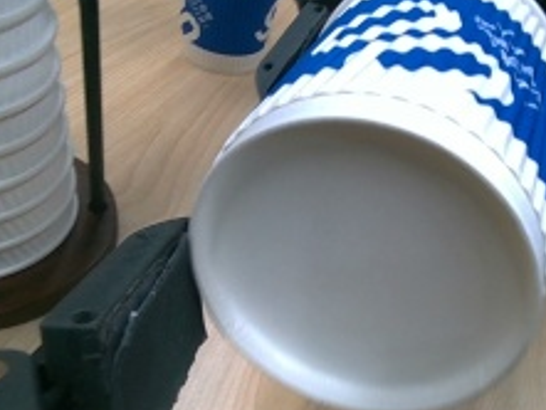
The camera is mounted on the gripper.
Prompt: Measure how far point 433,305 and point 502,82 are from each other. Use cm. A rough figure will do. Reply in plain English.
Response: approx 3 cm

Prompt: Is point 433,305 less than 20 cm away from where the picture was taken? Answer yes or no.
Response: Yes.

Prompt: So which is further, point 539,389 or point 396,344? Reply in plain English.
Response: Farther: point 539,389

Prompt: Tell me how far into the scene point 250,238 sits, measured from the camera. Use cm. A rough figure will do. Reply in plain English.
Response: Close to 8 cm.

Prompt: what is distance between point 376,240 and point 250,238
Use cm. A rough figure will do. Reply in plain English.
Response: Around 2 cm, point to point.

